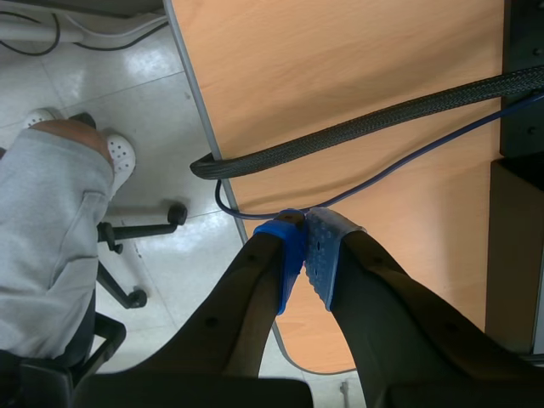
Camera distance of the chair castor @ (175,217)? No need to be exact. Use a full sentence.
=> The distance between the lens and the chair castor @ (175,217) is 109 cm.
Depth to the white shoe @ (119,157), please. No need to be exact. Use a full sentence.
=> From the lens, the white shoe @ (119,157) is about 101 cm away.
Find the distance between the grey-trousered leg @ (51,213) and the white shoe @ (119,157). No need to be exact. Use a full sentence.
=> The 3D distance between the grey-trousered leg @ (51,213) and the white shoe @ (119,157) comes to 46 cm.
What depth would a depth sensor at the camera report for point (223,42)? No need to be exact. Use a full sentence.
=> In camera coordinates, point (223,42) has a depth of 26 cm.
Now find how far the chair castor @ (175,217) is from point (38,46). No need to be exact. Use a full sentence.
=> The vector from point (38,46) to the chair castor @ (175,217) has a length of 60 cm.
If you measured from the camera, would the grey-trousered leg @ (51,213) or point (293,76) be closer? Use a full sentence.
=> Out of the grey-trousered leg @ (51,213) and point (293,76), closest to the camera is point (293,76).
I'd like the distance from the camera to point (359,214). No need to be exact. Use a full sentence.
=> The camera is separated from point (359,214) by 32 cm.
